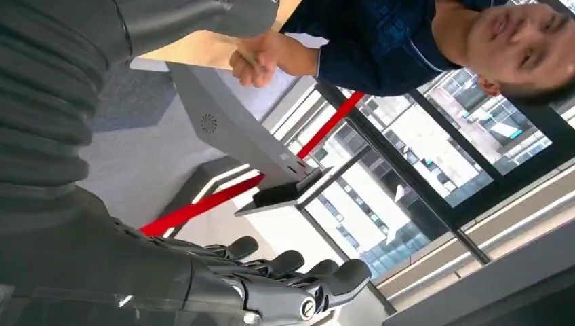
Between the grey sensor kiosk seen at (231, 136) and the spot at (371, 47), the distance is 0.7 m.
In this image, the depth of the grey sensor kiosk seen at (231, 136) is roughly 1.2 m.
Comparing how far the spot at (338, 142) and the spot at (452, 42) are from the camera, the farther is the spot at (338, 142).
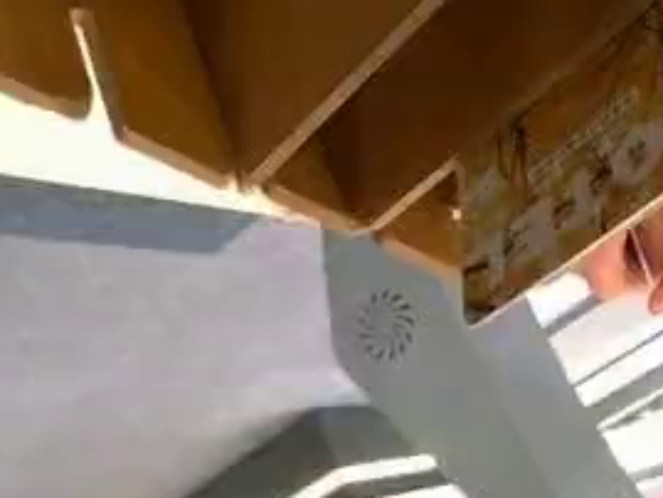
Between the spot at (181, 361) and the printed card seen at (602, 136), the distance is 2.3 m.
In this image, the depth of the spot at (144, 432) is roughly 2.7 m.
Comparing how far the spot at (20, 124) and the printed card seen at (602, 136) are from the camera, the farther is the spot at (20, 124).
